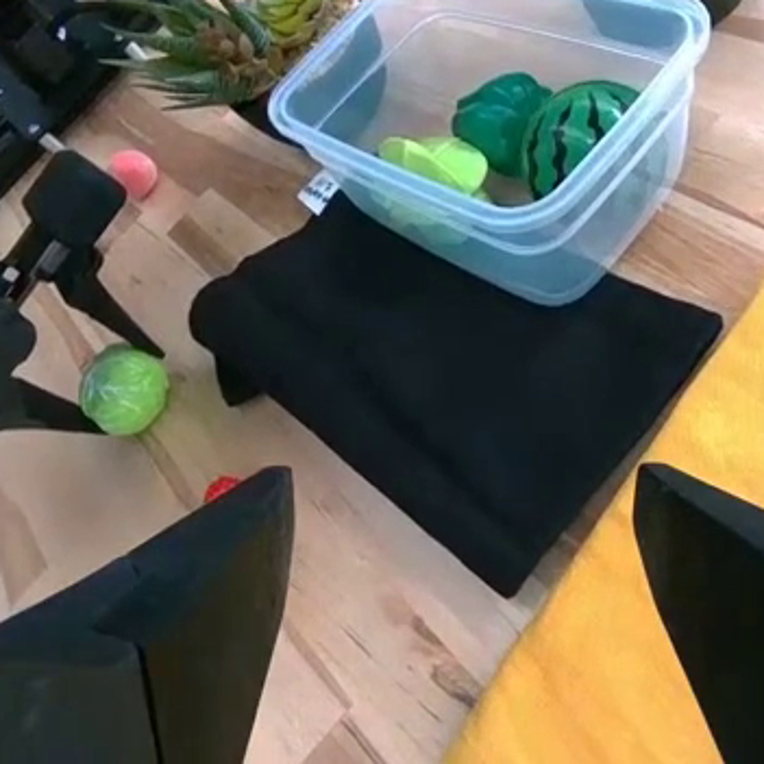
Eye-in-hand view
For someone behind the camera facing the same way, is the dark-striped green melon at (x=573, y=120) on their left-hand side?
no

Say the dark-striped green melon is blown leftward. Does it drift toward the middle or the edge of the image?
the middle

